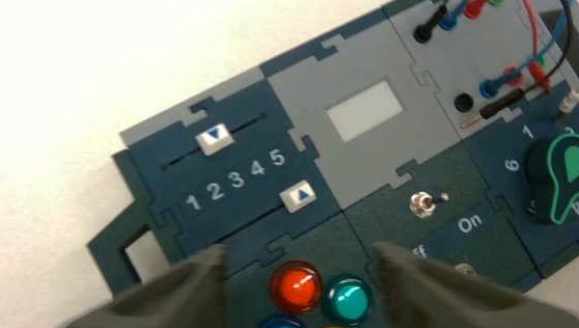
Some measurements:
Tell me the distance from the camera to the bottom slider seen at (300, 196). Give it in centimetres. No need to be exact. Leave out the unit. -> 27
Of the small display seen at (371, 112) and the coloured buttons seen at (296, 289), which has the smaller depth? -> coloured buttons
What's the z-distance of the green knob seen at (569, 176) from the camera? Give it in centimetres. No need to be exact. Leave out the unit. -> 30
